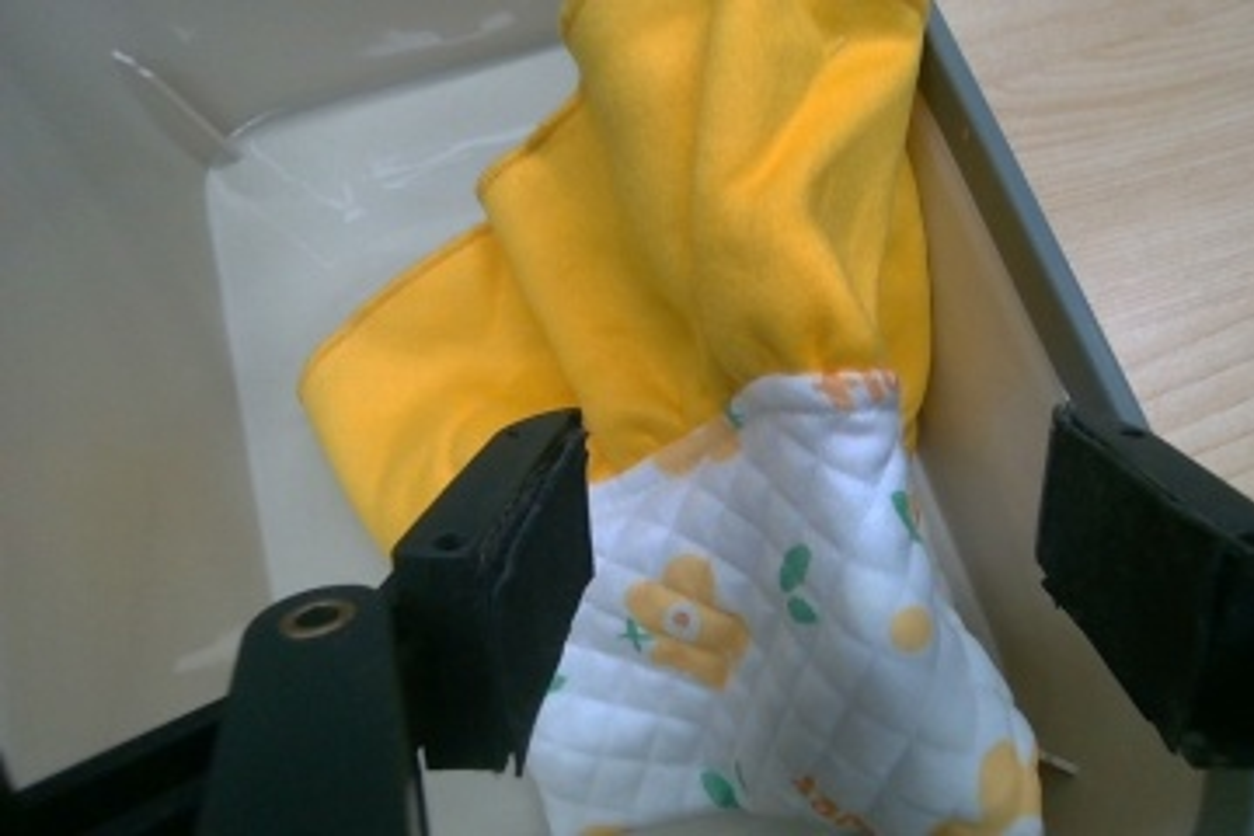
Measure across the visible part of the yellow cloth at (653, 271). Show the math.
Physical span ~ 12.2 cm
Edge pixels: (407, 274), (923, 268)
Span in the image = sqrt((923 - 407)**2 + (274 - 268)**2) = 516 px
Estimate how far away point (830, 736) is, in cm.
12.6
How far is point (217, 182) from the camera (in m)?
0.23
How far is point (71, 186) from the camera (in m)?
0.17
